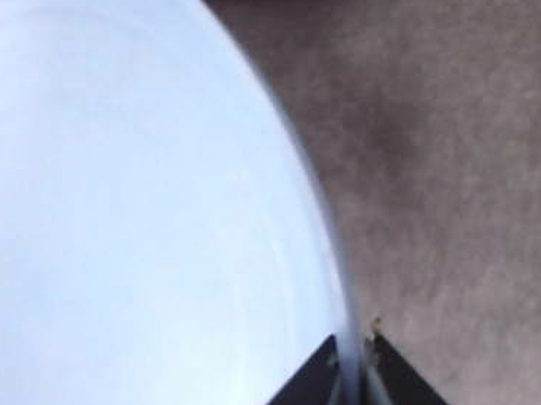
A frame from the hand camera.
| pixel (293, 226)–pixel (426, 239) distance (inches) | 3 |
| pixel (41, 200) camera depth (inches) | 7 |
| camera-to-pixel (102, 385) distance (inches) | 7 |
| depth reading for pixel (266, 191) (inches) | 6 |
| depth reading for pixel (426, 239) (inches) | 9 |
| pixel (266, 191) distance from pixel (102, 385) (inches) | 3 |
